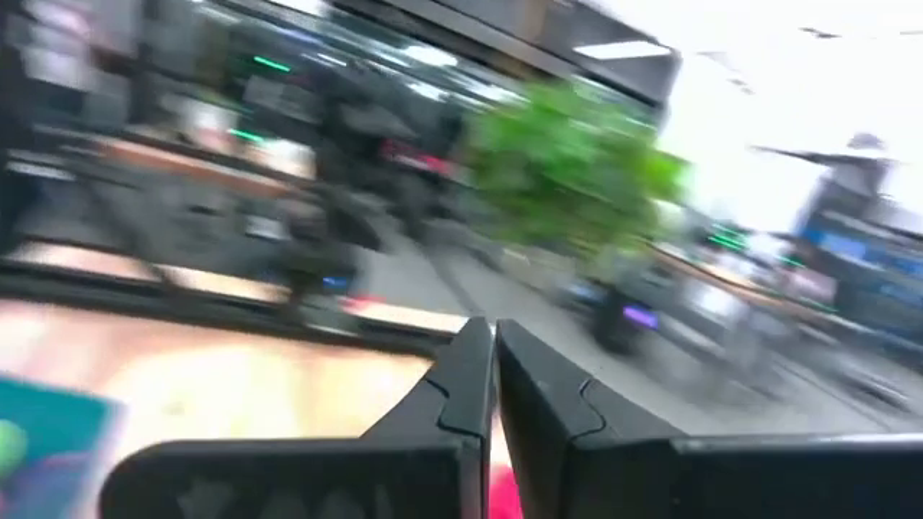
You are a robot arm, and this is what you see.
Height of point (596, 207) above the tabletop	13 in.
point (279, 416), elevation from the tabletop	0 in.
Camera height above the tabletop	14 in.
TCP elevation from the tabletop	13 in.
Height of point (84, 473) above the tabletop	1 in.
